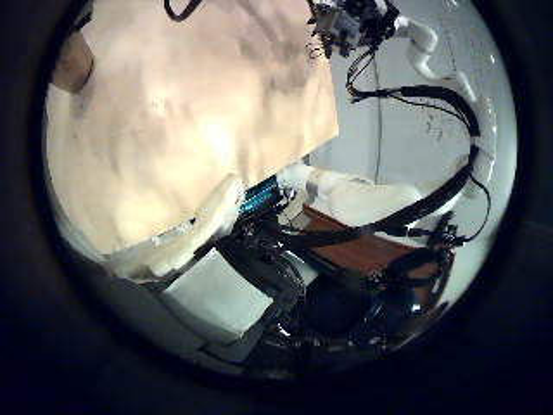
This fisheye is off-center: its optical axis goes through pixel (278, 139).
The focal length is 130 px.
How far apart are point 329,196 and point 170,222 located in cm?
41.0

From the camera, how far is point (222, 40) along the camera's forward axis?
0.860 ft

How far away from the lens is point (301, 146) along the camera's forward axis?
488 mm

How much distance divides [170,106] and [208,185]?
0.660 feet

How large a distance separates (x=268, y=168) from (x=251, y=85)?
0.248 metres

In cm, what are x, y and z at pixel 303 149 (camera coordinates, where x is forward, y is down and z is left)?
(49.9, 3.6, -9.6)

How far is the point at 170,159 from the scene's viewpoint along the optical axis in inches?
8.90

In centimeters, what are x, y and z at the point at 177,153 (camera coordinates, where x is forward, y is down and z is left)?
(23.5, 2.8, 21.7)

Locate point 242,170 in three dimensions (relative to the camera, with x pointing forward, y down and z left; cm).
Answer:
(34.2, 8.2, 9.6)

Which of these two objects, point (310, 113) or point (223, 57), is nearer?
point (223, 57)

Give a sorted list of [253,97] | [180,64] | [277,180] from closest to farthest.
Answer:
[180,64], [253,97], [277,180]

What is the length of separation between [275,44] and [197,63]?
10.10 inches

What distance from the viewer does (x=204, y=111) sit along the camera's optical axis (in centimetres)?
26.7

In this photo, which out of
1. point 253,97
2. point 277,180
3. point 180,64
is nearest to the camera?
point 180,64

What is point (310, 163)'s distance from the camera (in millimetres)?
1565

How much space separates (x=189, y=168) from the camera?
25.4 cm

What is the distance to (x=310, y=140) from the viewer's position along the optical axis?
0.521 metres

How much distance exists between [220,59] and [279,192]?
476mm

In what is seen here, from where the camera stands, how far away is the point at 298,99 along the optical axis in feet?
1.492

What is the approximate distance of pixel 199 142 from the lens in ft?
0.872

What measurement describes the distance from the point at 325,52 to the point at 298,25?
0.291 metres

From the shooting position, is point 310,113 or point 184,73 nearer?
point 184,73

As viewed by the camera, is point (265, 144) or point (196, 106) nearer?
point (196, 106)
